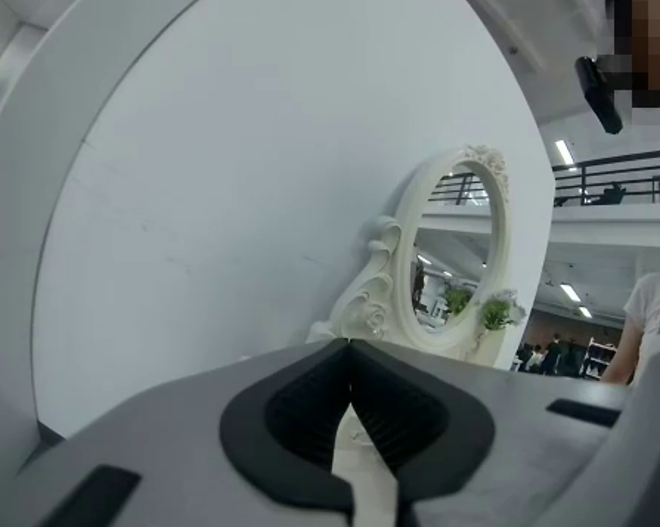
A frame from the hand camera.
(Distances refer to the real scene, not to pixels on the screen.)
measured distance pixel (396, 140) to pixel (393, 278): 38.9cm
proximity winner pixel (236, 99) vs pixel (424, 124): pixel (236, 99)
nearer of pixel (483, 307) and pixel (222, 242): pixel (222, 242)
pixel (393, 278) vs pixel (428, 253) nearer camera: pixel (393, 278)
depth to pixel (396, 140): 56.0cm
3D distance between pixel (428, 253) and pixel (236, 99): 68.3cm
